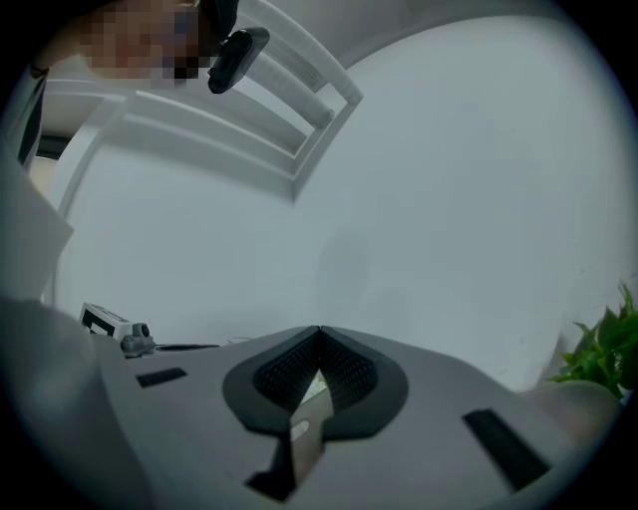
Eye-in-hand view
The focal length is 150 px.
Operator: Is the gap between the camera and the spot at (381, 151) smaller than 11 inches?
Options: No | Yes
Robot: No
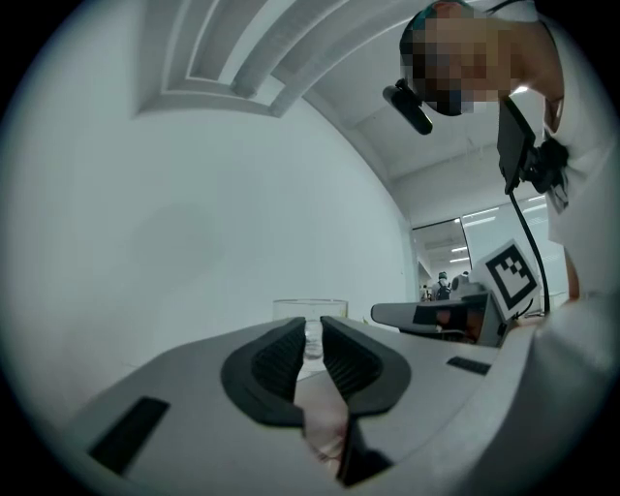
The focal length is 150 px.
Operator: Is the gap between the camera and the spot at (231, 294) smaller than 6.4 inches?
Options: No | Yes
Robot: No
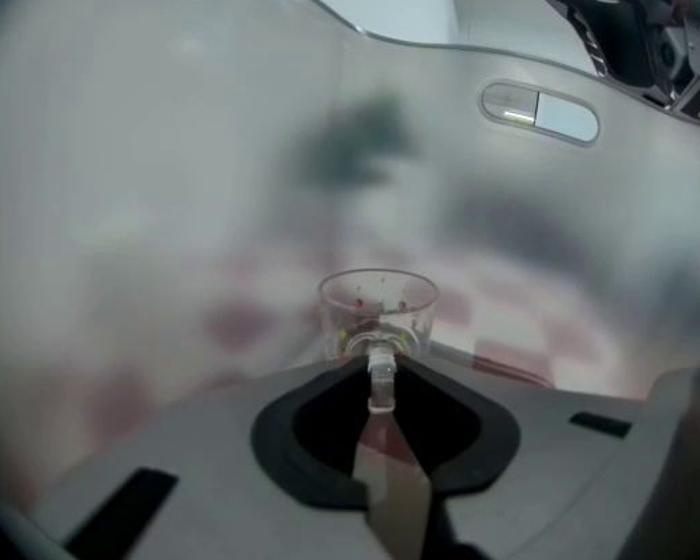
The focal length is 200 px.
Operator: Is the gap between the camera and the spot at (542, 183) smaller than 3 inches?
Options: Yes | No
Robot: No
